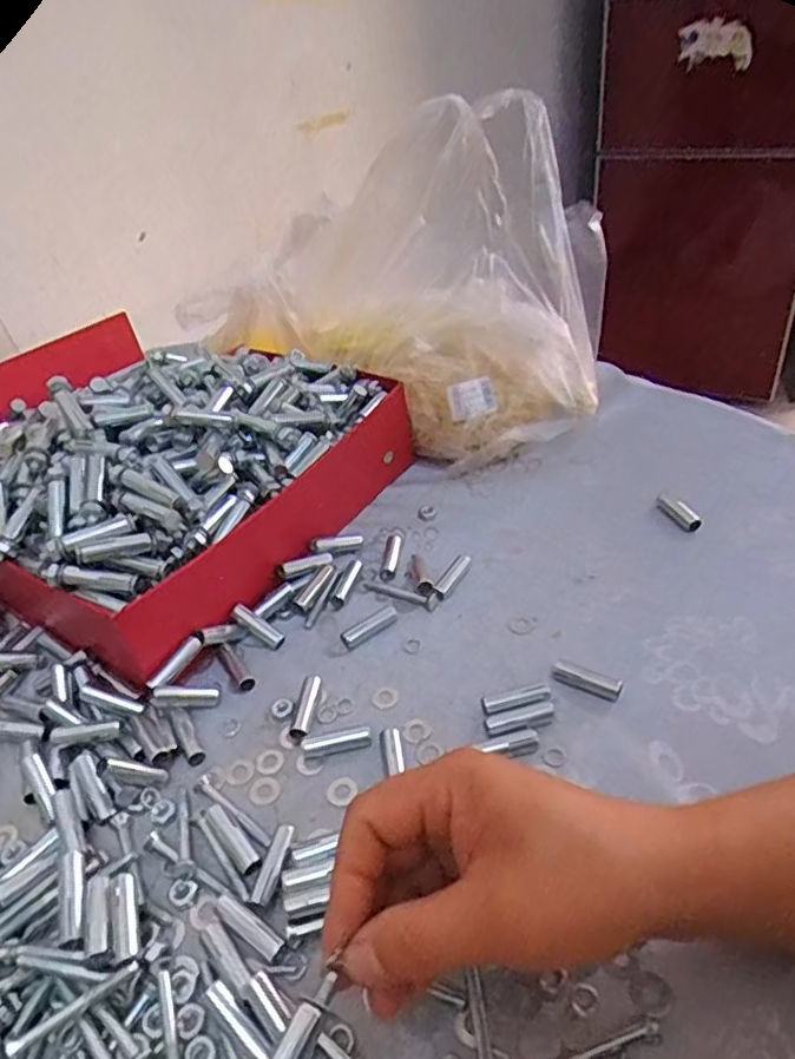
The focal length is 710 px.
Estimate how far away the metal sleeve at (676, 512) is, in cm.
53.4
